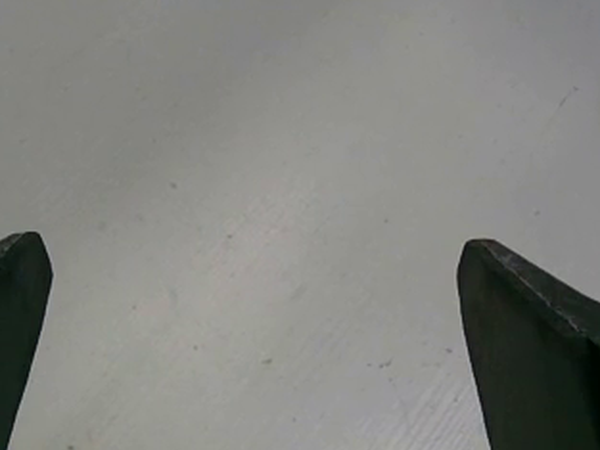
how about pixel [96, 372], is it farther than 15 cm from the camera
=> yes
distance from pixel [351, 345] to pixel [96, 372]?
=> 12 cm
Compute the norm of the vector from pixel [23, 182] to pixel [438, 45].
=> 25 cm
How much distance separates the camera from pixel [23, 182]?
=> 37 cm
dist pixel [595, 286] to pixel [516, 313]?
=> 31 cm
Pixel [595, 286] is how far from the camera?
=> 40 cm
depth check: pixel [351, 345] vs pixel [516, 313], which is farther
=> pixel [351, 345]
